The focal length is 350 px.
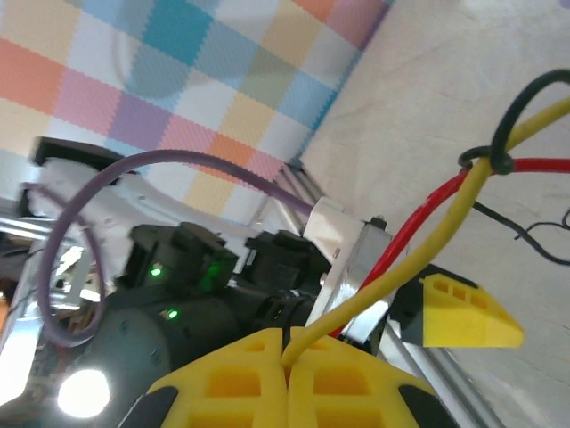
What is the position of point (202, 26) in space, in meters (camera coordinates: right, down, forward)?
(-0.128, -0.310, 0.570)

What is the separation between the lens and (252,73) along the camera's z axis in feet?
2.077

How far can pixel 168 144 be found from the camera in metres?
0.658

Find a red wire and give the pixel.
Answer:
(423, 218)

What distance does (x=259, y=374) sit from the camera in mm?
69

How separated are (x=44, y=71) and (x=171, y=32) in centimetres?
20.5

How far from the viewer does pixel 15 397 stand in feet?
2.485

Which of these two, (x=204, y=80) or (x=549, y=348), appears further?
(x=204, y=80)

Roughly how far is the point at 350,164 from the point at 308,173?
0.393ft

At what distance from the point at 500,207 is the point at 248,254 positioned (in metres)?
0.273

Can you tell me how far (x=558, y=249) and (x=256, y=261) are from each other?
296 mm

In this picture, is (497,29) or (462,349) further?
(497,29)

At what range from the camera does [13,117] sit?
0.561m

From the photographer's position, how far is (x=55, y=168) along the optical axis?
37.3 centimetres

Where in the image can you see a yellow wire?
(405,267)

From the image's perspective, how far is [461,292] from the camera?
0.224 meters

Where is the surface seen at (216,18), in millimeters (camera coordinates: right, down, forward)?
(-105, -323, 569)

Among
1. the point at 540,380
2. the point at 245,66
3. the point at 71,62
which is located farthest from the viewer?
the point at 245,66

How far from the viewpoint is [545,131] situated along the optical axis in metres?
0.327
